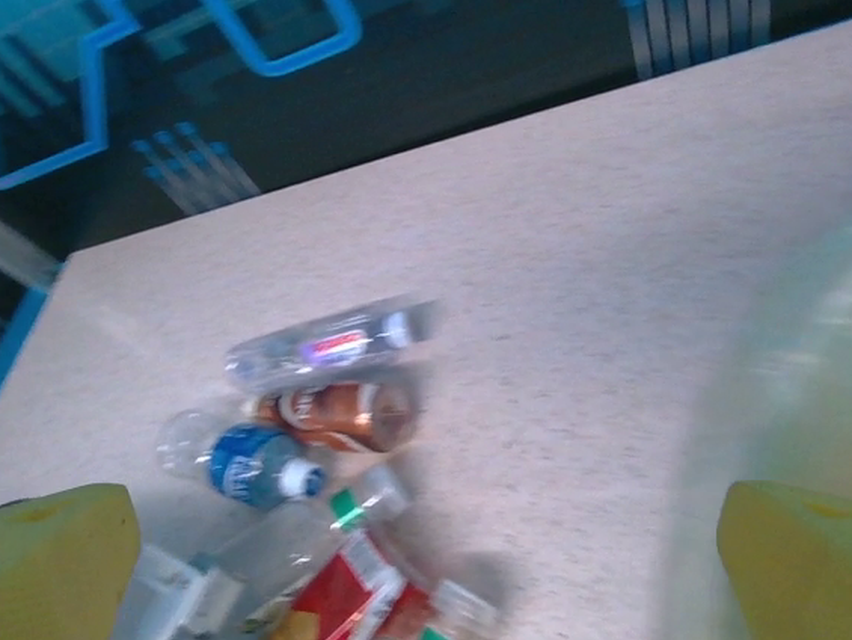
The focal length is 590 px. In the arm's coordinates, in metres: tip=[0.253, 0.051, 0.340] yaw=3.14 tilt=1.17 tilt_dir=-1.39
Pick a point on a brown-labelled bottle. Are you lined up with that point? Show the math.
Brown-labelled bottle: pixel (343, 415)
Spot straight below the gripper: below the picture
Error right in the picture ≈ -0.184 m
Error up in the picture ≈ 0.182 m
Picture right, in the arm's axes = (cos(yaw), sin(yaw)) = (cos(3.14), sin(3.14)) = (-1.000, 0.002)
Picture up, in the arm's axes = (-sin(yaw), cos(yaw)) = (-0.002, -1.000)
Move = error right * picture right + error up * picture up = -0.184 * (-1.000, 0.002) + 0.182 * (-0.002, -1.000) = (0.184, -0.182) m
Target = tip + move = (0.253, 0.051) + (0.184, -0.182) = (0.437, -0.131) m
Length of the move = sqrt(0.184^2 + (-0.182)^2) = 0.259 m
Lined up (within 0.02 m)? 0.259 >= 0.02, so no
